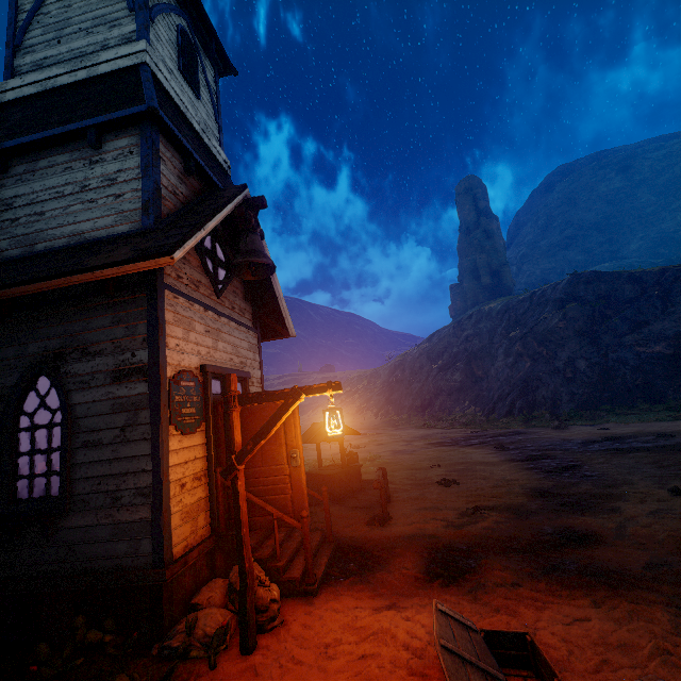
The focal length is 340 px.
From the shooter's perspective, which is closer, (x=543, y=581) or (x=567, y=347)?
(x=543, y=581)

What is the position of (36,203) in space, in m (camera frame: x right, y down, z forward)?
(-5.30, -2.39, 5.95)

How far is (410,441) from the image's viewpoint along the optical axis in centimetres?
2234

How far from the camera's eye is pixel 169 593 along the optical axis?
464cm

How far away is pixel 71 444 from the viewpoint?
4.97 meters

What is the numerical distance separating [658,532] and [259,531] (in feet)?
22.1

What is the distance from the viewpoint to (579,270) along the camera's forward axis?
256ft

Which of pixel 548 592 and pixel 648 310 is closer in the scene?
pixel 548 592

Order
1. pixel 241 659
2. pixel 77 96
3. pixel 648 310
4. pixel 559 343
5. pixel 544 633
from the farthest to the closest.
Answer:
pixel 559 343 > pixel 648 310 > pixel 77 96 > pixel 241 659 > pixel 544 633

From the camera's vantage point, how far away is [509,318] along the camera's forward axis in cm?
4022

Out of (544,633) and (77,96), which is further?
(77,96)

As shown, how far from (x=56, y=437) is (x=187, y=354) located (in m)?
12.7

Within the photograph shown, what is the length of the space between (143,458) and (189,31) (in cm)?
1065

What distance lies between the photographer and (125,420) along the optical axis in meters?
4.91

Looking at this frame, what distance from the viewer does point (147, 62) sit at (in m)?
6.48

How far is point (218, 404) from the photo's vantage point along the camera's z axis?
6102mm

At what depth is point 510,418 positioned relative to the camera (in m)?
25.8

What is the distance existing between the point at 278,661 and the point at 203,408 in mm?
3608

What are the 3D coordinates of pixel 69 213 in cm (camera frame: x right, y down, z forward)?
(-460, -216, 579)

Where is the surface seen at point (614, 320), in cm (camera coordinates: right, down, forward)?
(2148, -154, 2669)

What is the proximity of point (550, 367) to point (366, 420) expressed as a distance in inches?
845

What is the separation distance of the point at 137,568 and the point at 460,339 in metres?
45.6

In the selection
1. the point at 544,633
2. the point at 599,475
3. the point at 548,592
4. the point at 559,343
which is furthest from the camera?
the point at 559,343
